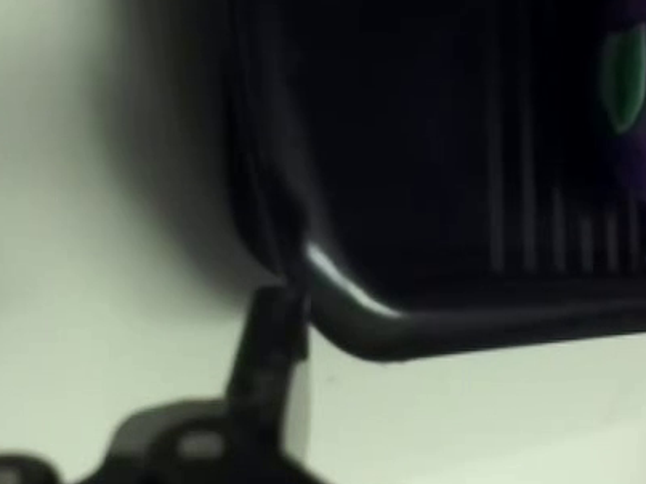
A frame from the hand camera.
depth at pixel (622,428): 14.2 in
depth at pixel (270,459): 4.6 in
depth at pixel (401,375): 10.7 in
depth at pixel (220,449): 4.6 in
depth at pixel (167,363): 8.5 in
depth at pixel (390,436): 10.5 in
